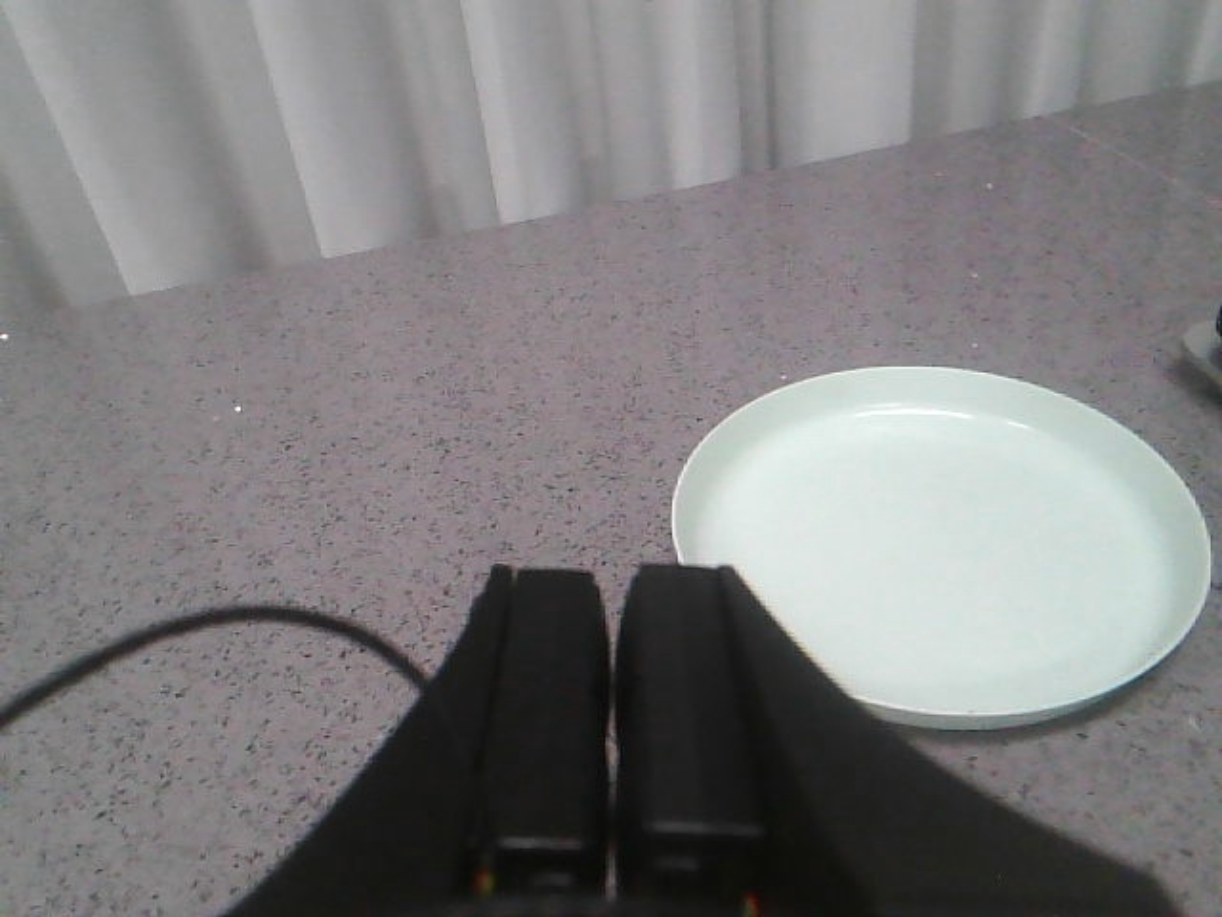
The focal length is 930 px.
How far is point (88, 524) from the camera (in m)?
0.43
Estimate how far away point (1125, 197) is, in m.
0.57
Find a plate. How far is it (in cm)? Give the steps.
Position in the image: (978, 553)
Endpoints: (772, 391), (1136, 677)
Size in the image = √((1136 - 772)² + (677 - 391)²) = 463 px
Physical size ≈ 17.9 cm
Depth = focal length × physical size / size in the image = 930 × 17.9 / 463 = 36.0 cm
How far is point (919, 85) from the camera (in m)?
0.68
